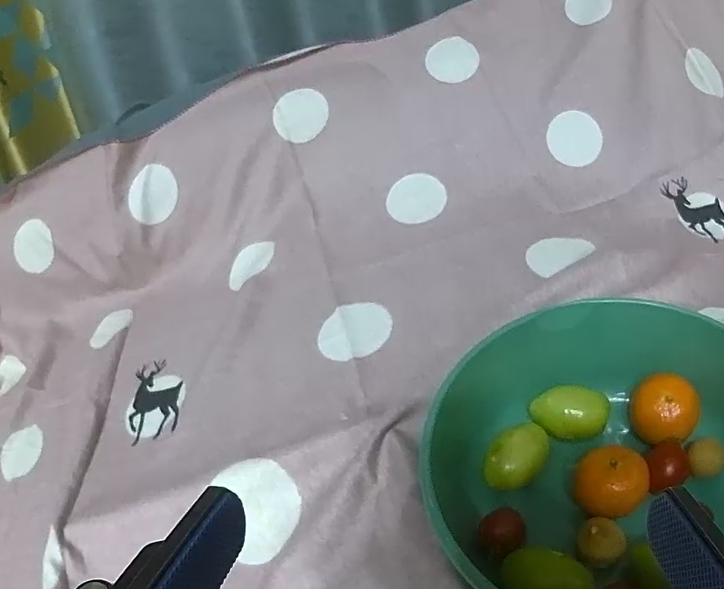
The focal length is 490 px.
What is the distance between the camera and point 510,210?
501mm

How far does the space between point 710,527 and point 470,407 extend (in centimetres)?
19.4

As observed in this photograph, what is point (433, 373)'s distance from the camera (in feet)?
1.18

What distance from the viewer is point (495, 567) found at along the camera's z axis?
0.711 ft

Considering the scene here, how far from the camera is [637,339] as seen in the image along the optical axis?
26.5cm

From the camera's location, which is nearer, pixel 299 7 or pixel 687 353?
pixel 687 353

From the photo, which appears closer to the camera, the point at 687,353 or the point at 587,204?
the point at 687,353

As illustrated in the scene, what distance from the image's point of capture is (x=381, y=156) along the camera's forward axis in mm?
559

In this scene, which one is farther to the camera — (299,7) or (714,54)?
(299,7)

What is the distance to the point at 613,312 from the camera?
0.27 m

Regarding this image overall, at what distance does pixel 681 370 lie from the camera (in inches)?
9.88

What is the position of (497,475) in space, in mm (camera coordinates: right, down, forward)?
(75, 102, 252)

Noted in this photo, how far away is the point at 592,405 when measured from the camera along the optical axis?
267 millimetres

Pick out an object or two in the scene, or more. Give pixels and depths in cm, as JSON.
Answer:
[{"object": "oranges", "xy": [665, 407], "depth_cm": 23.7}]

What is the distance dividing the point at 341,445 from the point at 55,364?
42.6 centimetres

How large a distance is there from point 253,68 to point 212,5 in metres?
0.41

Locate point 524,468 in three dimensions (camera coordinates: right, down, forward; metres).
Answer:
(0.090, 0.098, 0.250)

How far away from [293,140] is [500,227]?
26.6 cm
